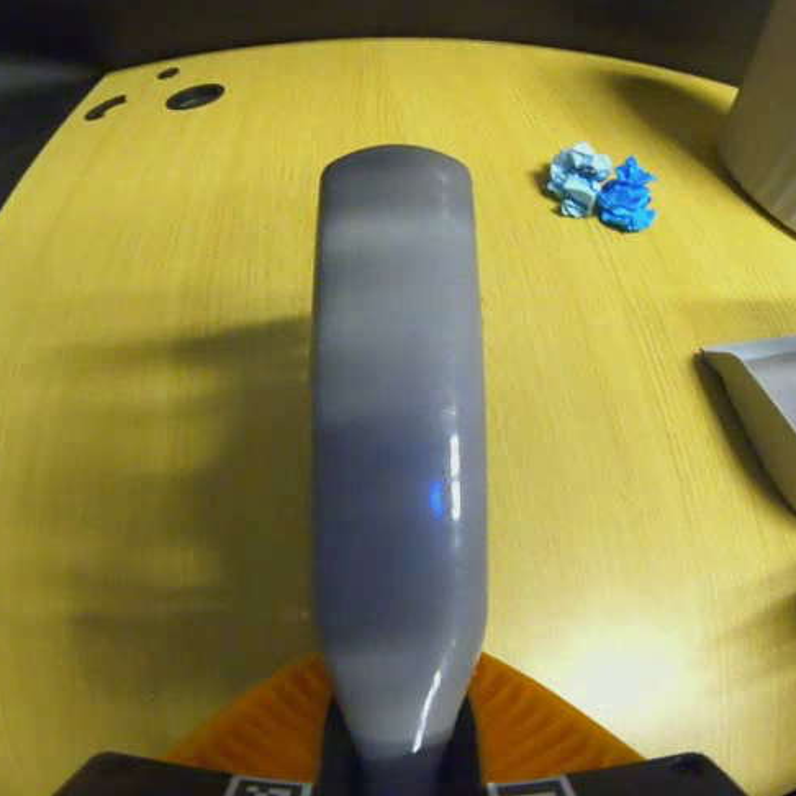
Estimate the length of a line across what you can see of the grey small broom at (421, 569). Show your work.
Physical size: about 3.4 cm
Opposite edges: (315, 569), (487, 569)
Size in pixels = 487 - 315 = 172 px
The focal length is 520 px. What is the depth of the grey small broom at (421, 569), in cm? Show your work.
Depth = focal length * physical size / size in pixels = 520 * 3.4 / 172 = 10.3 cm
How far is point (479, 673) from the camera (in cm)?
11.2
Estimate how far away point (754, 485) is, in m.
0.22
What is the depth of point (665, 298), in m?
0.27
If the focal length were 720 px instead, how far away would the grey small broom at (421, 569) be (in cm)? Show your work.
Depth = focal length * physical size / size in pixels = 720 * 3.4 / 172 = 14.2 cm
